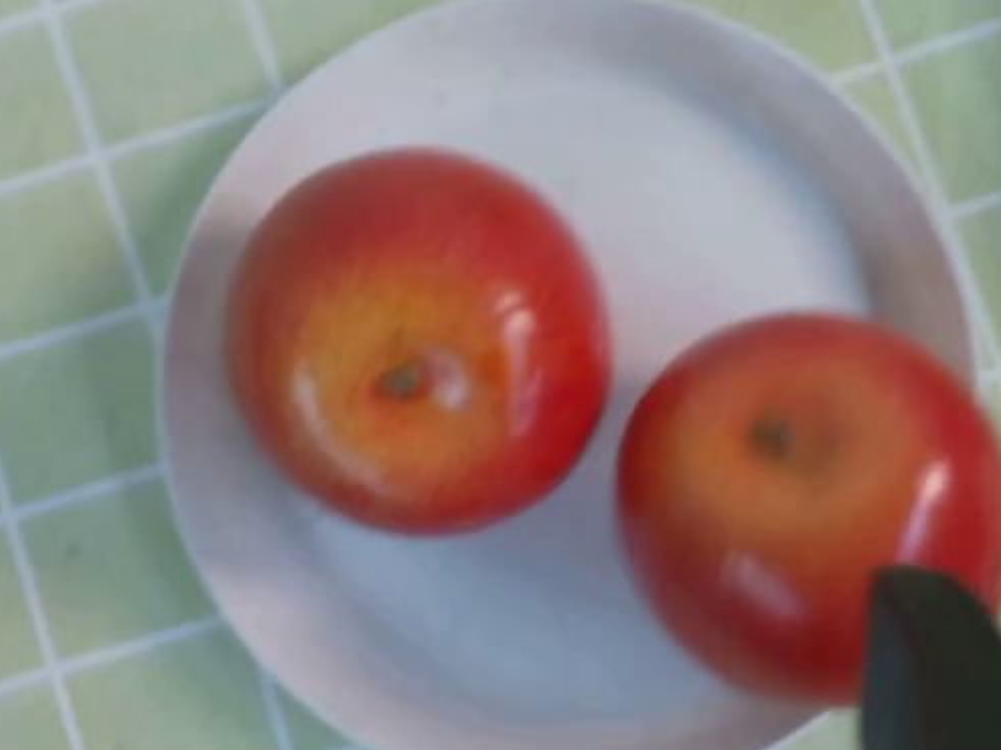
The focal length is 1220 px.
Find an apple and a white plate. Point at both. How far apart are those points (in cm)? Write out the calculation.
Apple: pixel (418, 331), depth ≈ 22.0 cm
White plate: pixel (495, 659), depth ≈ 29.2 cm
Gap in the image plane ≈ 7.5 cm
Depth gap = 29.2 - 22.0 = 7.2 cm
Straight-line distance = sqrt(gap in the image plane^2 + depth gap^2) = sqrt(7.5^2 + 7.2^2) = 10.4 cm
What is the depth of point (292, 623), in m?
0.285
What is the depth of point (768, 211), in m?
0.296
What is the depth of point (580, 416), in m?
0.242
